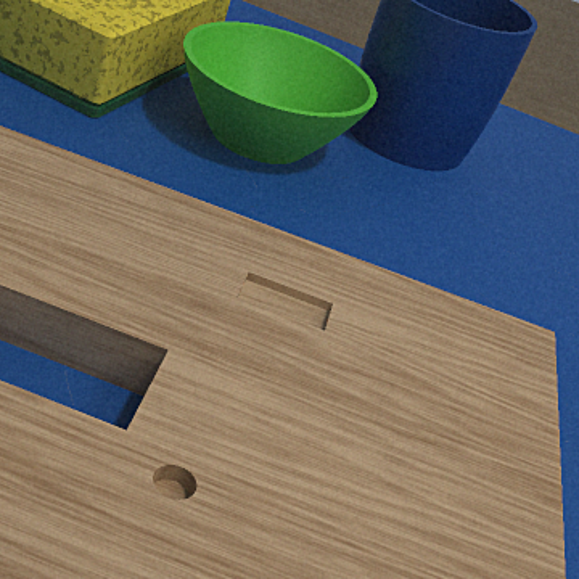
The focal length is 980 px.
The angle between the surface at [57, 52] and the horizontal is 90°.
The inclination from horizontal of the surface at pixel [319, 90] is 59°.
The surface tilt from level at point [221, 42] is 65°.
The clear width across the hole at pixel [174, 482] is 11 millimeters.
